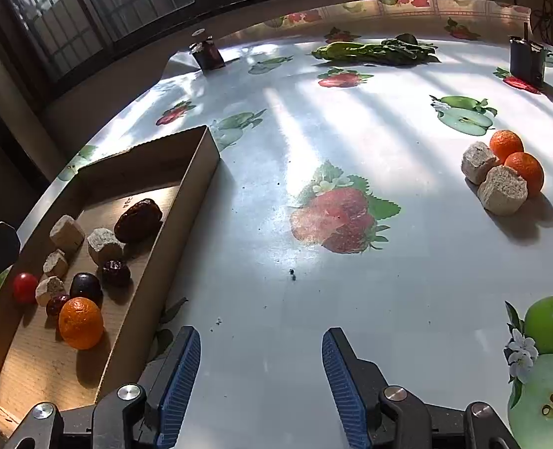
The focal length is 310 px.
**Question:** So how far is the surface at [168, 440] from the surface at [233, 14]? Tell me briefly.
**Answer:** Around 1427 millimetres.

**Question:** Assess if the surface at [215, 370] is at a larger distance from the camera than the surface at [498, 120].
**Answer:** no

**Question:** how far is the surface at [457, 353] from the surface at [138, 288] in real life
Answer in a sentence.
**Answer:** It's about 172 millimetres.

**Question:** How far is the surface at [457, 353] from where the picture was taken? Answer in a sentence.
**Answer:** Its depth is about 120 millimetres.

